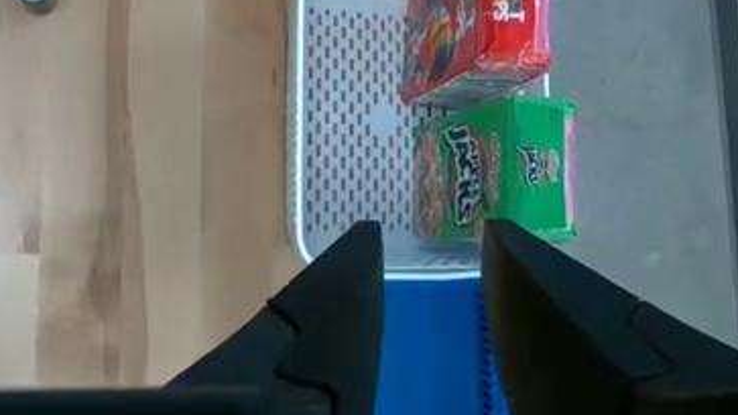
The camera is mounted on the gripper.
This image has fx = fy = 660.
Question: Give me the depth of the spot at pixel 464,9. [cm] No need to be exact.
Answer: Its depth is about 35 cm.

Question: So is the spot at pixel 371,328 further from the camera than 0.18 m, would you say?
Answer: No.

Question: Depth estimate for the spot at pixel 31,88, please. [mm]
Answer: Looks like 380 mm.

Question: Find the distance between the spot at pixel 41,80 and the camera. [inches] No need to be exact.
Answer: 15 in, roughly.

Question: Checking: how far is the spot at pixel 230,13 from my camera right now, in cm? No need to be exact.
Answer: Approximately 41 cm.

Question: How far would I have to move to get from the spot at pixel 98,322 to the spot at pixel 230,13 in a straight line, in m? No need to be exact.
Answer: I get 0.20 m.

